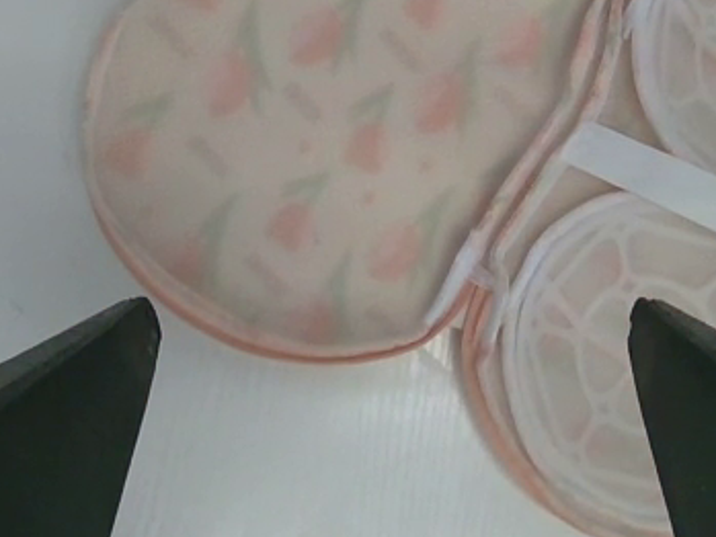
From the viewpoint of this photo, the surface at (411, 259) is 0.37 m away.
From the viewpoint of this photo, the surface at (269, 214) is 0.36 m away.
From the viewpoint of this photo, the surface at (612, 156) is 0.37 m away.
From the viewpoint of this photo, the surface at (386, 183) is 0.36 m away.
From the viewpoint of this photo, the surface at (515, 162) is 0.37 m away.
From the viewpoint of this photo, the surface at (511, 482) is 0.37 m away.
